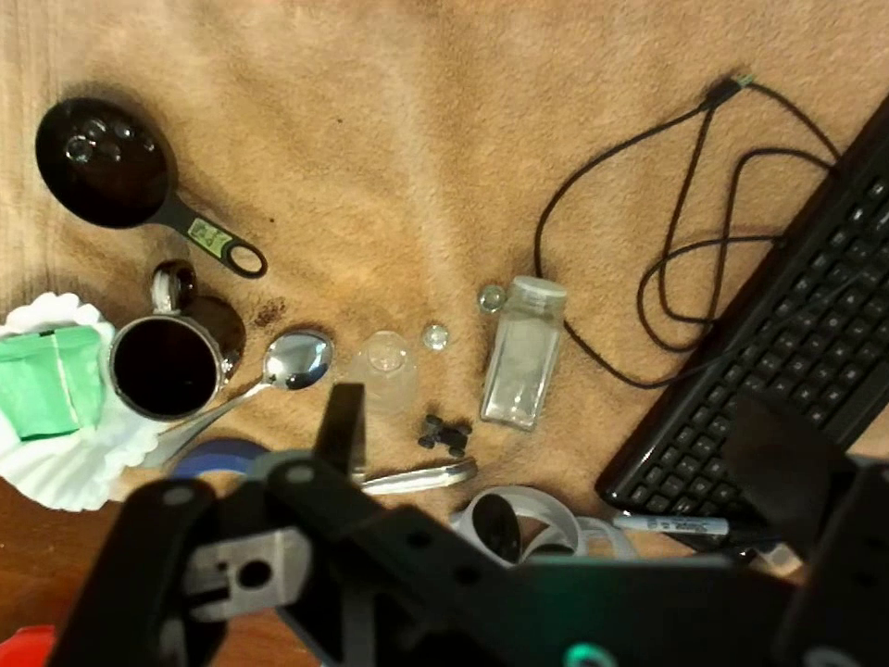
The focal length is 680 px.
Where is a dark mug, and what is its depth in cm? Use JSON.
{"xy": [178, 348], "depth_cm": 45.7}
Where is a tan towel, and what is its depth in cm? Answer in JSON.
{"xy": [380, 126], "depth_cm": 47.4}
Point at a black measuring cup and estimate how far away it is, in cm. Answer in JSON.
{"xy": [104, 158], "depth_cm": 48.1}
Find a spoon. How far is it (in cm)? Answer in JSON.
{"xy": [297, 358], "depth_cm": 50.6}
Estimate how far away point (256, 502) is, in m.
0.114
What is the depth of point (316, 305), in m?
0.510
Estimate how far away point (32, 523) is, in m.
0.588
